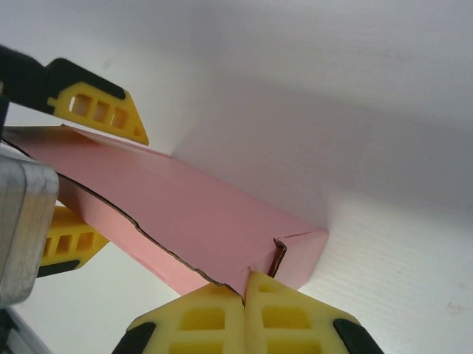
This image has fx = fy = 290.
Determine how far the end effector tips are from the paper box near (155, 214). Answer in millimetres. Answer in a sentence.
The distance from the fingertips to the paper box is 42 millimeters.
